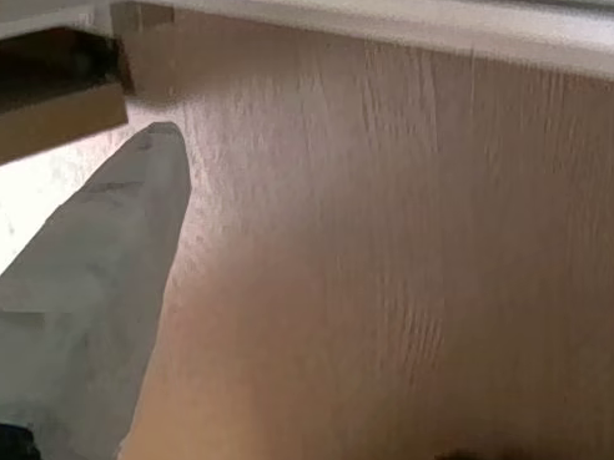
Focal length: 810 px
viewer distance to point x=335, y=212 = 64 cm
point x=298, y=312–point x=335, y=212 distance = 13 cm
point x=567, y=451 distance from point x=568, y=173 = 21 cm
